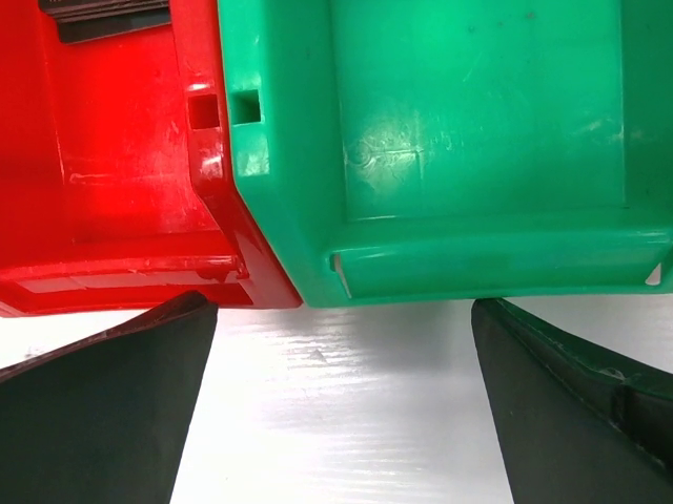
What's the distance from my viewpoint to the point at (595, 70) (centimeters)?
15.3 cm
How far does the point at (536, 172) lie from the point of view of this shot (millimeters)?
160 mm
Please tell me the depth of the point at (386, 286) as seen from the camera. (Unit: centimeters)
13.7 cm
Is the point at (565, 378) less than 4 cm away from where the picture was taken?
no
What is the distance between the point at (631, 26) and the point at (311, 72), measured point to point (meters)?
0.107 m
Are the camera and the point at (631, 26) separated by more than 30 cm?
no
